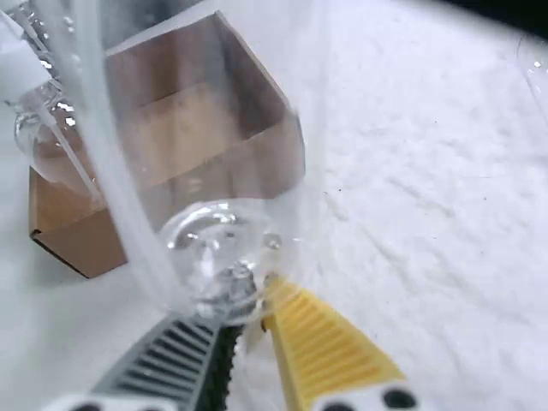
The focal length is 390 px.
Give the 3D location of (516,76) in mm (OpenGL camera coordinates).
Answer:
(169, 91, -271)

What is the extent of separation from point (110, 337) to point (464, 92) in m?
0.274

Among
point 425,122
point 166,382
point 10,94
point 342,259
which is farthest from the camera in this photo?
point 425,122

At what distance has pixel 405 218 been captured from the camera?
21.9cm

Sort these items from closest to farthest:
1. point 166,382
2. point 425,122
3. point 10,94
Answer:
point 166,382
point 10,94
point 425,122

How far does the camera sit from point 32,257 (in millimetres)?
253

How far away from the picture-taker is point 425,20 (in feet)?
1.102

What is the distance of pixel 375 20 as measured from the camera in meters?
0.350

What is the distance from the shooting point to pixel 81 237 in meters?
0.204

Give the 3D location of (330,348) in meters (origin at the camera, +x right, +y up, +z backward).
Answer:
(0.013, -0.033, -0.091)

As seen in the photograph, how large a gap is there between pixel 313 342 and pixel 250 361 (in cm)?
10.2

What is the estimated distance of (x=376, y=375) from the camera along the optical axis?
0.082m

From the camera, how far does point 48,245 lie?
199mm

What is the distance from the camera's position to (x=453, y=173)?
9.11 inches

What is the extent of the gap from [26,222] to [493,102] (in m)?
0.332

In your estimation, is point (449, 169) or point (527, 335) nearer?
point (527, 335)

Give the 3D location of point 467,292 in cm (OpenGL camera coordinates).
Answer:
(9.3, -4.1, -18.7)

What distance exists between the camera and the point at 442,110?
26.5cm

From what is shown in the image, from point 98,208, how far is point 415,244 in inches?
6.61

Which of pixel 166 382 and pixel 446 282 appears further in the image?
pixel 446 282

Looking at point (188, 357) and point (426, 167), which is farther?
point (426, 167)

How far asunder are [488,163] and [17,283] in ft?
0.977
